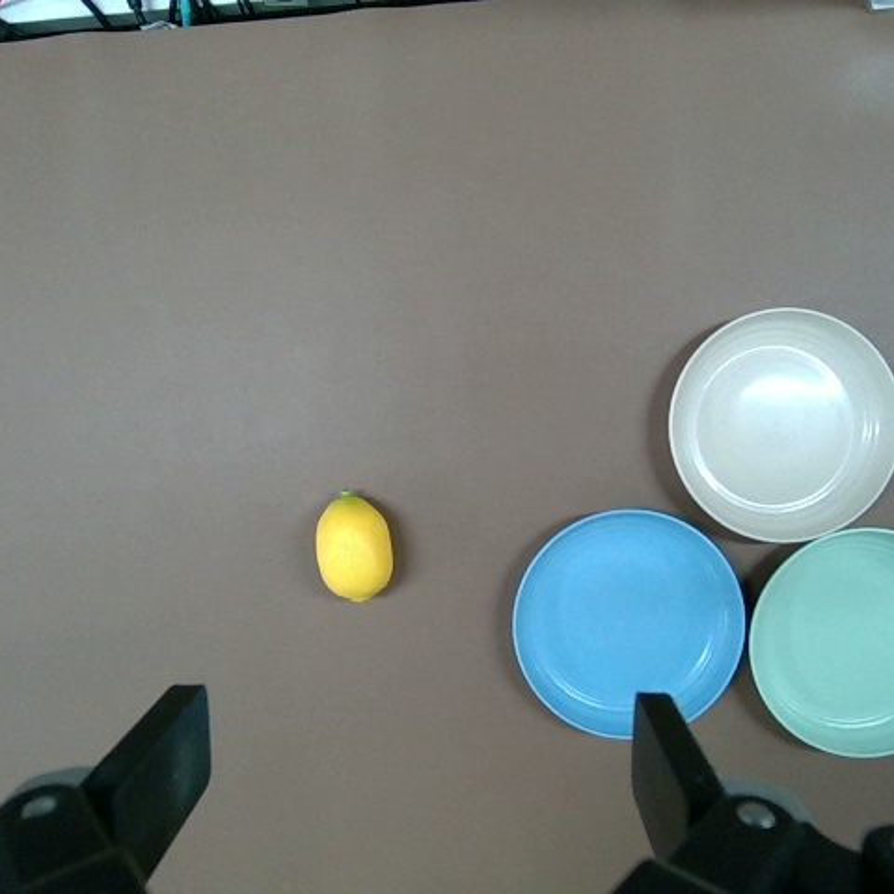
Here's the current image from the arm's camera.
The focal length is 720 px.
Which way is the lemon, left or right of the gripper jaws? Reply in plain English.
Left.
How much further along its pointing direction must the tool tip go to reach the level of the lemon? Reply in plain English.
Roughly 419 mm ahead of the tips.
